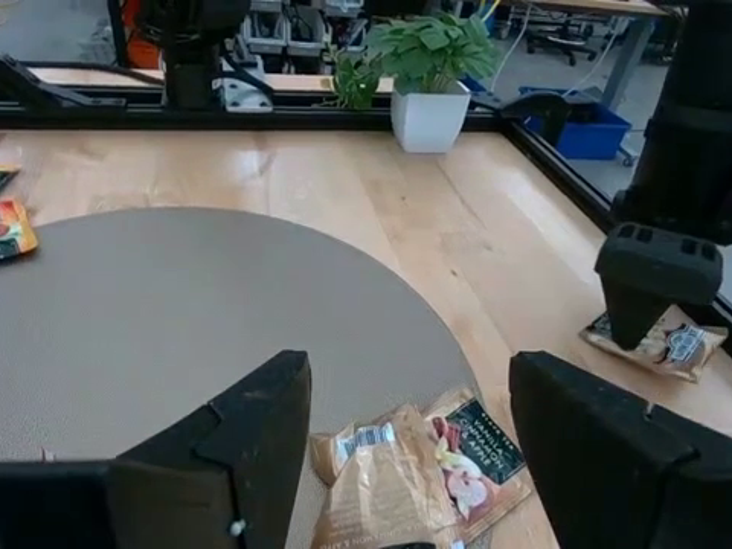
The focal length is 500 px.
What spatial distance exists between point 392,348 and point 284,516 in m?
0.230

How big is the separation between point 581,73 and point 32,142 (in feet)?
11.565

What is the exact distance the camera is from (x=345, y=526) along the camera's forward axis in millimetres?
222

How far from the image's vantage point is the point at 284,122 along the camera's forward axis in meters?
0.540

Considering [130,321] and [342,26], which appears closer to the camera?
[130,321]

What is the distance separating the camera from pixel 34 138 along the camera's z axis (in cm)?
47.0

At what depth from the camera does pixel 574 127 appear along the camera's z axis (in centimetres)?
239.3

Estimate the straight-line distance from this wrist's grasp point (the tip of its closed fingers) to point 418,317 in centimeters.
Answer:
22.8

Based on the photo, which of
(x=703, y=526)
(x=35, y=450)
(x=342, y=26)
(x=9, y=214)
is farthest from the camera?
(x=342, y=26)

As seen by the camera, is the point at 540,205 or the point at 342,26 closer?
the point at 540,205

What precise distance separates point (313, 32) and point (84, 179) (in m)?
1.816

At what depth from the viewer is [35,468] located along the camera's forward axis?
3.5 cm

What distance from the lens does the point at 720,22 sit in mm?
242

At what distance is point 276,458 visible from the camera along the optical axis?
0.077 metres

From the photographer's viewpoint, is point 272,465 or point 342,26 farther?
point 342,26

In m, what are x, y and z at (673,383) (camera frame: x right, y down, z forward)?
(0.198, 0.070, 0.315)

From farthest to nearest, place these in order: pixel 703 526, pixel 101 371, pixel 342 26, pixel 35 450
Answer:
pixel 342 26
pixel 101 371
pixel 35 450
pixel 703 526

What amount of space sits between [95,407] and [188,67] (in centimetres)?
36.5

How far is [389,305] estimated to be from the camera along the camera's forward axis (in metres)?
0.342

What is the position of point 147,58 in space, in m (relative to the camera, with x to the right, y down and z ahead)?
(-1.028, -1.013, 2.296)

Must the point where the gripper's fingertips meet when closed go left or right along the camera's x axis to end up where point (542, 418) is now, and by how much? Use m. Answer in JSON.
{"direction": "right", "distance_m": 0.022}

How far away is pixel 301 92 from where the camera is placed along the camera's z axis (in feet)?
1.919

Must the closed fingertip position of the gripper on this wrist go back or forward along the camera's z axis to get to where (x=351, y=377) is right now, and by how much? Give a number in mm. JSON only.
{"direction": "forward", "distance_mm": 181}

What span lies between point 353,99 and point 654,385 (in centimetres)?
40.6

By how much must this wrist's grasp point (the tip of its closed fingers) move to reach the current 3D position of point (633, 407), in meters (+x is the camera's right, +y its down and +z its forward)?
(0.030, 0.001, -0.035)

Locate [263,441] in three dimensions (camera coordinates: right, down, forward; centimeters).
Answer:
(-1.5, 2.4, 7.0)

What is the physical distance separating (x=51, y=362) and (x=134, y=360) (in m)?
0.045
